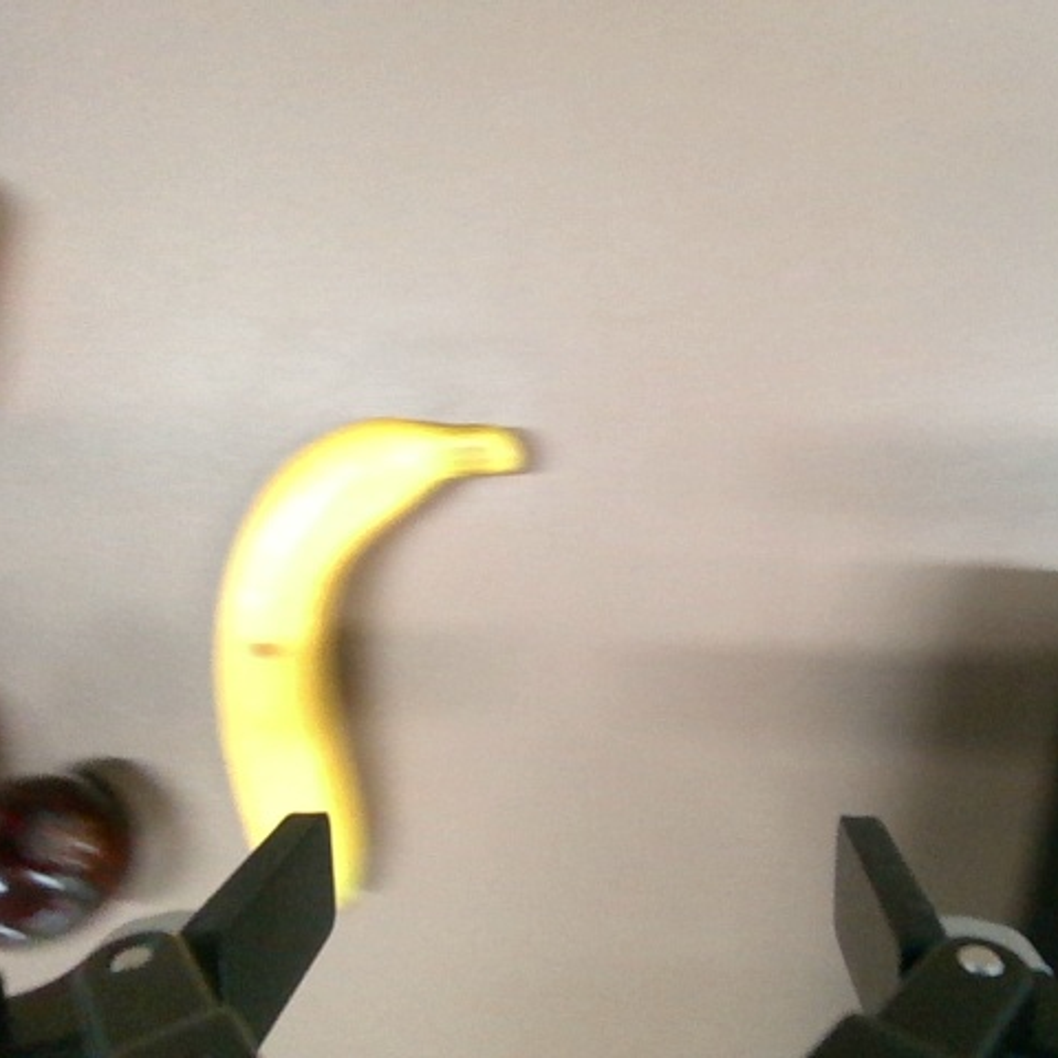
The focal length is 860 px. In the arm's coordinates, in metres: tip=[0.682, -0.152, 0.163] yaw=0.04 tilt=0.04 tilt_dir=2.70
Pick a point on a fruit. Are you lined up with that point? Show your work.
Fruit: at (40, 849)
Spot straight below the gripper: (627, 673)
Error right in the image ~ -0.203 m
Error up in the image ~ -0.051 m
Image right, in the arm's axes = (cos(yaw), sin(yaw)) = (cos(0.04), sin(0.04)) = (0.999, 0.040)
Image up, in the arm's axes = (-sin(yaw), cos(yaw)) = (-0.040, 0.999)
Move = error right * image right + error up * image up = -0.203 * (0.999, 0.040) + (-0.051) * (-0.040, 0.999) = (-0.201, -0.059) m
Goal = tip + move = (0.682, -0.152) + (-0.201, -0.059) = (0.481, -0.211) m
Distance to move = sqrt((-0.201)**2 + (-0.059)**2) = 0.209 m
Lined up (within 0.02 m)? 0.209 >= 0.02, so no
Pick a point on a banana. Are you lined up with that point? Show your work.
Banana: at (362, 474)
Spot straight below the gripper: (627, 673)
Error right in the image ~ -0.087 m
Error up in the image ~ 0.077 m
Image right, in the arm's axes = (cos(yaw), sin(yaw)) = (cos(0.04), sin(0.04)) = (0.999, 0.040)
Image up, in the arm's axes = (-sin(yaw), cos(yaw)) = (-0.040, 0.999)
Move = error right * image right + error up * image up = -0.087 * (0.999, 0.040) + 0.077 * (-0.040, 0.999) = (-0.090, 0.073) m
Goal = tip + move = (0.682, -0.152) + (-0.090, 0.073) = (0.592, -0.079) m
Distance to move = sqrt((-0.090)**2 + 0.073**2) = 0.116 m
Lined up (within 0.02 m)? 0.116 >= 0.02, so no
